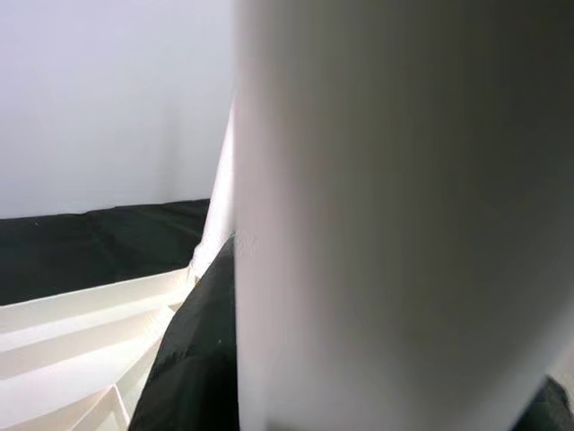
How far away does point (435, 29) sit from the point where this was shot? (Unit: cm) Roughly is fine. I'd estimate 5 centimetres.
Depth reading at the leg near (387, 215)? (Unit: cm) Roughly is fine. 5 centimetres or so.
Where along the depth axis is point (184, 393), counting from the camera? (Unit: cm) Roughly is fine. 6 centimetres, roughly.
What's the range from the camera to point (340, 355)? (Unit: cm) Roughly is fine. It's roughly 5 centimetres from the lens.
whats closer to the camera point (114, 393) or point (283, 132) It's point (283, 132).
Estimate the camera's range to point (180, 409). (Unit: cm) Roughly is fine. I'd say 6 centimetres.
